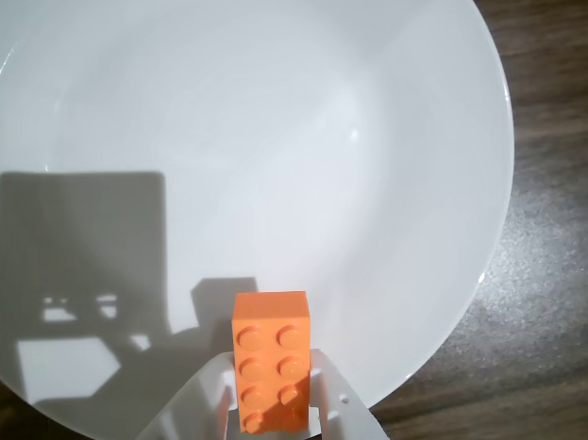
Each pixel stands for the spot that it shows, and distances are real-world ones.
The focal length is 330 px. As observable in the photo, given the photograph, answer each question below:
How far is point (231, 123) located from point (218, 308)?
0.067m

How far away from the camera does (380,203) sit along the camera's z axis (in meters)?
0.115

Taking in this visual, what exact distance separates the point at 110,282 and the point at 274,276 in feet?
0.190

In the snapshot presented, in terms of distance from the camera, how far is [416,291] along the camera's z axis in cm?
10.5

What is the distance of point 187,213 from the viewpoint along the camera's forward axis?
4.62 inches

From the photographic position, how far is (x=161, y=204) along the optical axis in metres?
0.118

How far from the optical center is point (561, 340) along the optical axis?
0.123 m

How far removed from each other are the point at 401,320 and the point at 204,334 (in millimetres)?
64

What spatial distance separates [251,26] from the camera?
4.69 inches

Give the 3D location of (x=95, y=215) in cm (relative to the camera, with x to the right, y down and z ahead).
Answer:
(-7.3, -0.2, 11.5)

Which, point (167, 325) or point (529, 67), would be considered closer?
point (167, 325)

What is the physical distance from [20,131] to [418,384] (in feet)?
0.576

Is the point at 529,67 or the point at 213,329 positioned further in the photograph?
the point at 529,67

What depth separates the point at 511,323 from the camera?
12.2 cm

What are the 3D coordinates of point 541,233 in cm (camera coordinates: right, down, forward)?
(8.8, 0.5, 12.6)

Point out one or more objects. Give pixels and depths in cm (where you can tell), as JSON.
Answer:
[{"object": "lego block", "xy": [270, 358]}, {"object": "plate", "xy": [273, 120], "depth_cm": 12.1}]

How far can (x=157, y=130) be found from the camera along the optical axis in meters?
0.120
